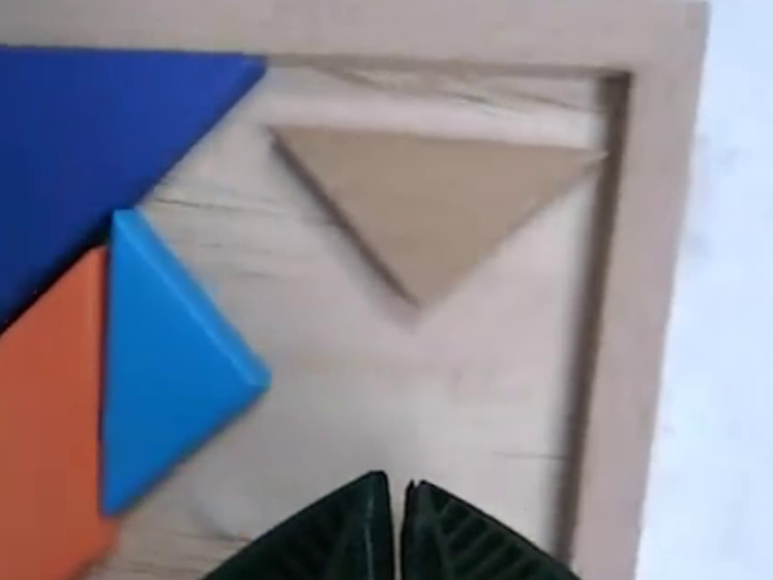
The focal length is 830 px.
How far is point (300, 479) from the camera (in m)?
0.138
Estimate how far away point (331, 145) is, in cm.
12.8
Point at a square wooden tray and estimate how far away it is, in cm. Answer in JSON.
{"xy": [292, 24], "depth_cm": 12.5}
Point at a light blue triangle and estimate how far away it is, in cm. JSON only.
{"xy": [171, 355], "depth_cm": 13.1}
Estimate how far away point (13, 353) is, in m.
0.133
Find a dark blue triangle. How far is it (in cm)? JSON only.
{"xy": [72, 145], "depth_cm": 12.6}
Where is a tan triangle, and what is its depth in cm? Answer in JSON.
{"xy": [428, 199], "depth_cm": 12.8}
